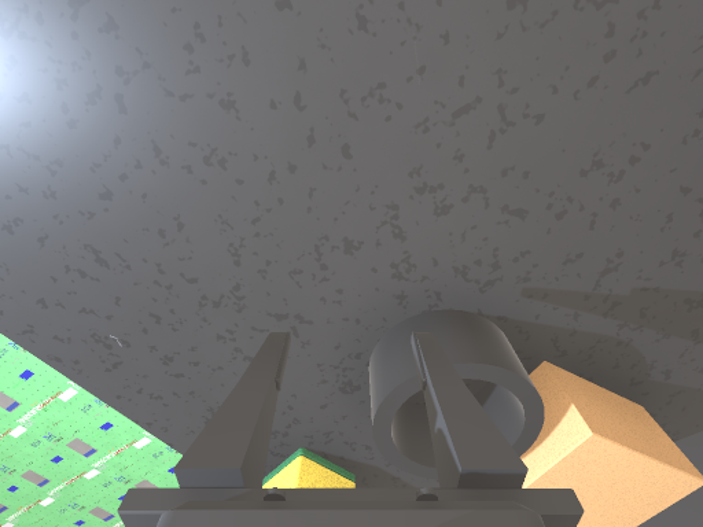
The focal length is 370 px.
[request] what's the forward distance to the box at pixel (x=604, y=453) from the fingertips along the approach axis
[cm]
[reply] 1.4 cm
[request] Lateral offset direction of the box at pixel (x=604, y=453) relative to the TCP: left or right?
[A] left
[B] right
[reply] B
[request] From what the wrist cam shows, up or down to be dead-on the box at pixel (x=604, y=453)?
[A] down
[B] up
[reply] A
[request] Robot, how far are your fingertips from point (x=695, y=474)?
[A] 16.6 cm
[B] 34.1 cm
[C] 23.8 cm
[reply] C
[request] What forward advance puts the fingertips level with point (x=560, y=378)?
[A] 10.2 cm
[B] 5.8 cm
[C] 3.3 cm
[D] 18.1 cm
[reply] B
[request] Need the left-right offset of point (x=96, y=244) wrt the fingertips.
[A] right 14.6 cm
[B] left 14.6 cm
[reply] B
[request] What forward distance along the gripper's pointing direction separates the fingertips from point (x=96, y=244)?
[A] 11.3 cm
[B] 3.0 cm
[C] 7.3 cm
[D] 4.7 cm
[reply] C
